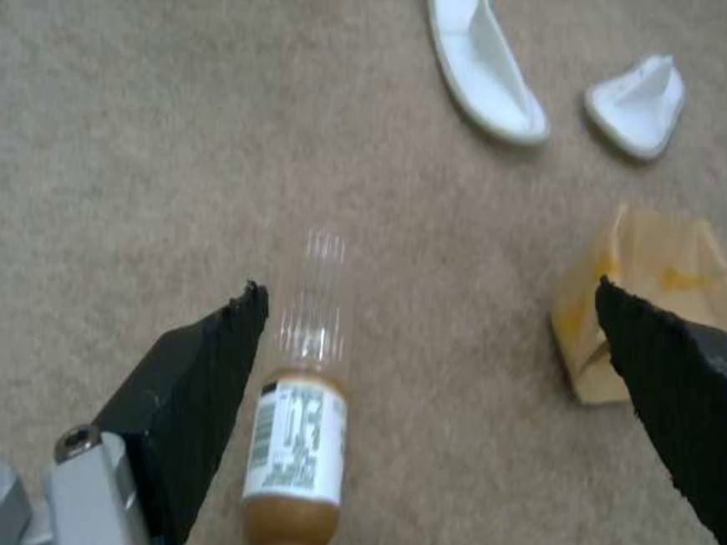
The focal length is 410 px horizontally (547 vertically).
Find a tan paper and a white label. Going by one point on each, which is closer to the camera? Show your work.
Tan paper: at (667, 260), depth ~ 33.9 cm
White label: at (297, 456), depth ~ 21.0 cm
Comparison: 21.0 < 33.9
Closer to the camera: white label
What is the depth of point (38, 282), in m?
0.259
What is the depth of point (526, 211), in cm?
41.4
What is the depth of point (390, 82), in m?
0.444
